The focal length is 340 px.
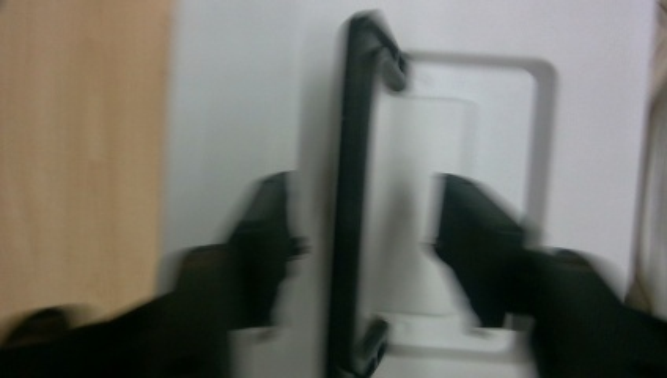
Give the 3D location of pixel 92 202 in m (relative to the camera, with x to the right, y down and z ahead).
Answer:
(-0.199, 0.011, 0.279)

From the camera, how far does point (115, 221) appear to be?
0.279 meters

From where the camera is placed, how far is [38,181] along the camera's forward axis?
11.07 inches

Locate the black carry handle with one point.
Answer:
(345,237)

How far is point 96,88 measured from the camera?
273mm

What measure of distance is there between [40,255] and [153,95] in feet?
0.549

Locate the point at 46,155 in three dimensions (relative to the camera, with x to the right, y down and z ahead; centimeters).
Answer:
(-23.7, -2.8, 27.9)

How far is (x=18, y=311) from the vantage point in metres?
0.289

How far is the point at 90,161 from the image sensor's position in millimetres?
277

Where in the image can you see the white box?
(486,48)

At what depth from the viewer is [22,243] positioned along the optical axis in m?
0.285

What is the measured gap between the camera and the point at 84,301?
285 mm

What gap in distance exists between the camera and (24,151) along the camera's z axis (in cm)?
28.0

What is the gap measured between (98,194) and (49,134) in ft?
0.208

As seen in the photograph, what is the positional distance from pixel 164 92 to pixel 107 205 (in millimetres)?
104

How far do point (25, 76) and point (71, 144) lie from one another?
0.217 feet
